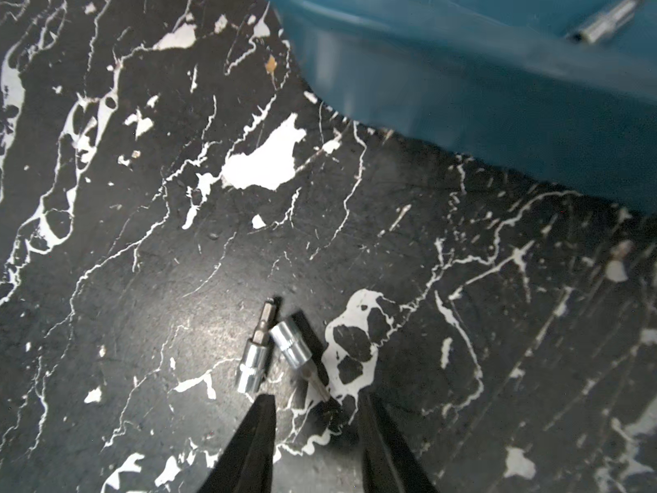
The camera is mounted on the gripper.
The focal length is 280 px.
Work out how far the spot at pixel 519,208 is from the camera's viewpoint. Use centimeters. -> 11 cm
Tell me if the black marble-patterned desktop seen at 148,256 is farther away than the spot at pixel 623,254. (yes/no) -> yes
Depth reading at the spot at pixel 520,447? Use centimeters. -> 10 cm
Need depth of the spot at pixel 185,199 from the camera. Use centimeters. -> 13 cm
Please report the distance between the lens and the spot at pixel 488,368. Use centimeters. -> 11 cm
